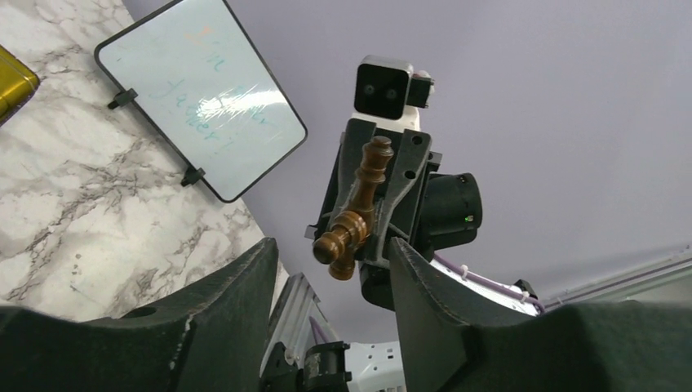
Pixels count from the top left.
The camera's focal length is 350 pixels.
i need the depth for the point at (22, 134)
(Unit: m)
Approximately 0.371 m.
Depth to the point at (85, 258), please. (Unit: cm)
Approximately 37.9 cm.
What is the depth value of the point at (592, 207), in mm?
Approximately 739 mm.
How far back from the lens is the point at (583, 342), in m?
Approximately 0.034 m.
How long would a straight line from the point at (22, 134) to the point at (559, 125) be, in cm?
Approximately 82.6 cm.
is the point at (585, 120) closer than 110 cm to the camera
Yes.
